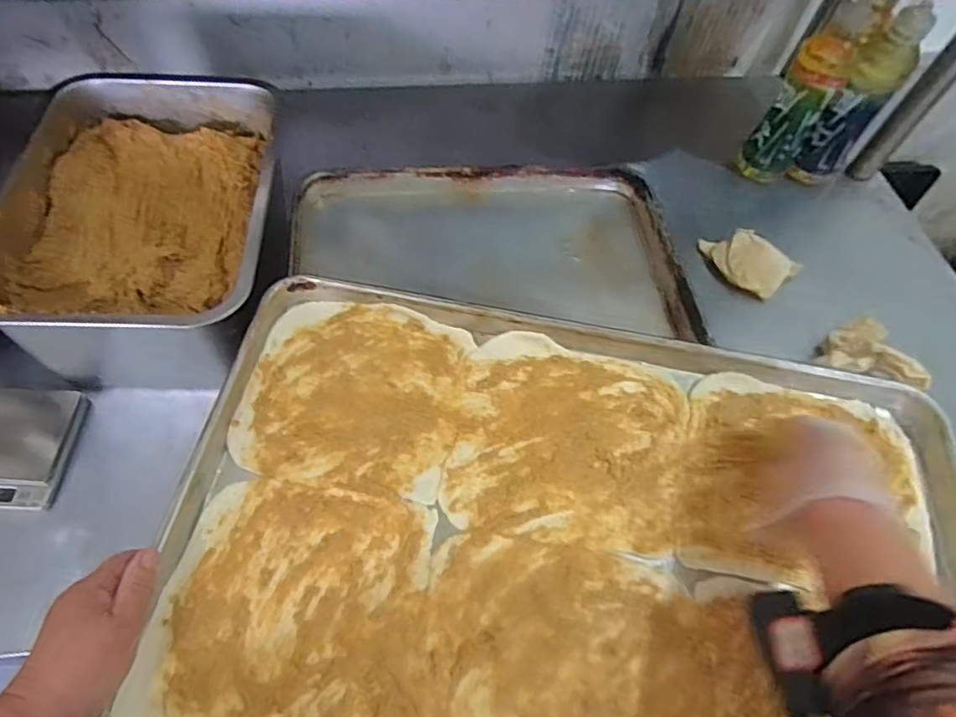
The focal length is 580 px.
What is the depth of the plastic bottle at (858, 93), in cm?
77.1
